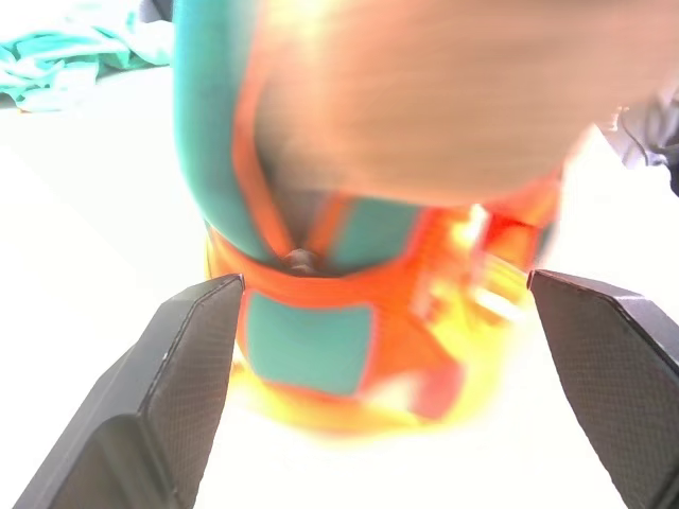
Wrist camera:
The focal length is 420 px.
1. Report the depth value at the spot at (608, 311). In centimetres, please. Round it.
7 cm
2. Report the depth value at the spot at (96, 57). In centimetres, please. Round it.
54 cm
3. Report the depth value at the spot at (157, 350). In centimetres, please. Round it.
7 cm
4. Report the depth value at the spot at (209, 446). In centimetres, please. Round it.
8 cm
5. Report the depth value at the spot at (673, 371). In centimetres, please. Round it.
6 cm
